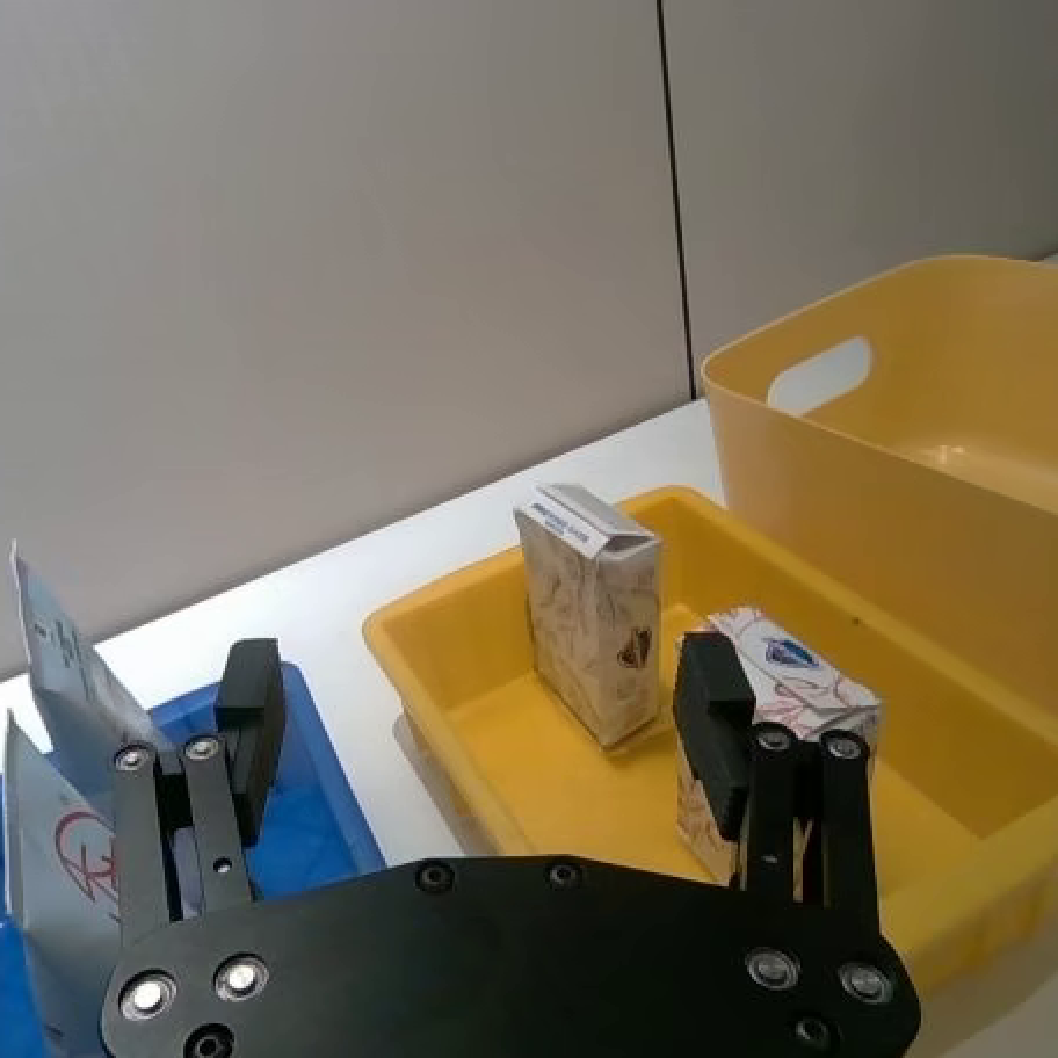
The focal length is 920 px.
What is the depth value of the taller cream carton, in centimetres? No need to be exact. -> 39
Need the taller cream carton's length. Answer in centimetres. No need to be exact. -> 12
